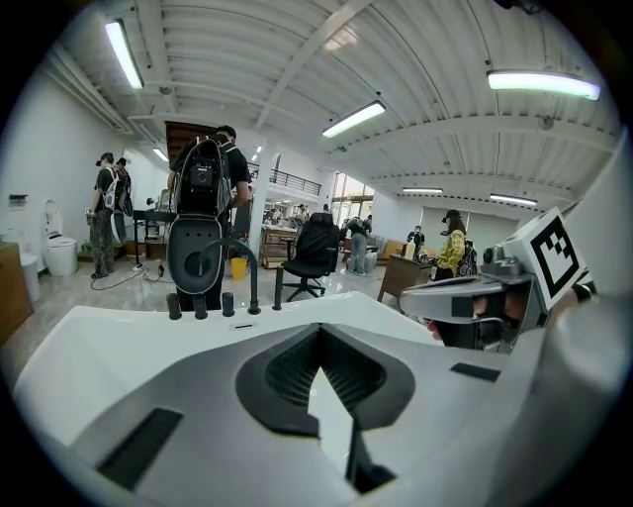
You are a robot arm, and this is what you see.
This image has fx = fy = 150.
<question>Compare the black taps seen at (200,306) with the spot at (303,283): which one is closer to the camera?</question>
<answer>the black taps seen at (200,306)</answer>
<question>For this image, is the camera closer to the spot at (199,219) or not, when compared with the spot at (360,152)? Write 1 for yes and 0 for no.</question>
<answer>1</answer>
<question>Please report the distance between the lens and the spot at (228,144). Use m.</question>
<answer>0.76 meters</answer>
<question>distance camera the spot at (253,246)
Use m.</question>
<answer>2.84 meters</answer>
<question>For the log: distance between the spot at (199,219) and the black taps seen at (200,306)? Use m.</question>
<answer>0.54 meters</answer>
<question>the spot at (401,181) further than 9.2 meters from cam
Write 1 for yes and 0 for no.</question>
<answer>0</answer>
<question>Guess how far the spot at (426,163) is from the lens. Use m.</question>
<answer>2.55 meters</answer>
